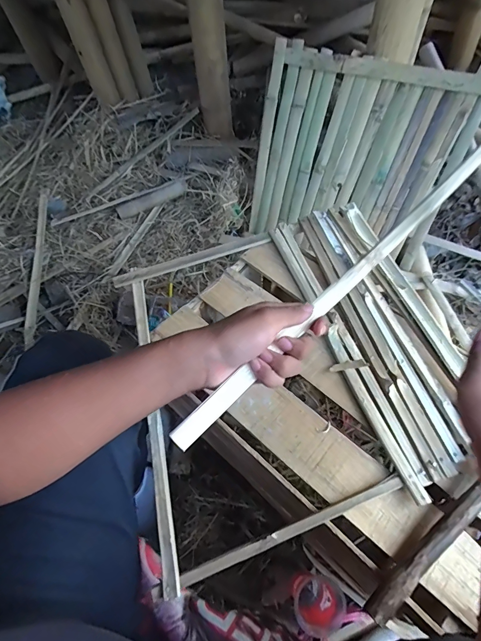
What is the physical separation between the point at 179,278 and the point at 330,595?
2.751ft

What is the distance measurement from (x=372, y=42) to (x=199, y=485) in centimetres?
104.5

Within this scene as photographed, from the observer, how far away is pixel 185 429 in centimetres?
31.6

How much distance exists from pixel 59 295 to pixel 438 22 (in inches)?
58.27

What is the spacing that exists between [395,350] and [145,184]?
3.338ft

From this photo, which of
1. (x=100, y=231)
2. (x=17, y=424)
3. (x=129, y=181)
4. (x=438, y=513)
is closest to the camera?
(x=17, y=424)

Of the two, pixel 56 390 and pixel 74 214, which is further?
pixel 74 214

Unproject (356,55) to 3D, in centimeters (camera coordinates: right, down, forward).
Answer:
(26.1, -59.4, 82.9)

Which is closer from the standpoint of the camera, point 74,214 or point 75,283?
point 75,283

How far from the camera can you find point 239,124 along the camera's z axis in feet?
4.838

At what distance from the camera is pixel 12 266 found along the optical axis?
1.066m

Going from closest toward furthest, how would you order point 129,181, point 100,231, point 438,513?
point 438,513 < point 100,231 < point 129,181

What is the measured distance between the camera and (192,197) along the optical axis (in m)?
1.170

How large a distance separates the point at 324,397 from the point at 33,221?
1046 millimetres

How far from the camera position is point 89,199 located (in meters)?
1.205

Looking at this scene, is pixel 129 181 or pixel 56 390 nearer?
pixel 56 390

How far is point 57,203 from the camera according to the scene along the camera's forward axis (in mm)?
1189

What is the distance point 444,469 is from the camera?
47.8 centimetres

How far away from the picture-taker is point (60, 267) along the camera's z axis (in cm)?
108.2

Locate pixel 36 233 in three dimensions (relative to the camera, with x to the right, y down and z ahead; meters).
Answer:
(-0.633, -0.267, 1.130)

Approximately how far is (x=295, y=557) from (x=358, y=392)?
1.393 ft

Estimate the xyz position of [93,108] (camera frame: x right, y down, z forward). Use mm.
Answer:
(-541, -778, 1357)

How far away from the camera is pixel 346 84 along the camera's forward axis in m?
0.863
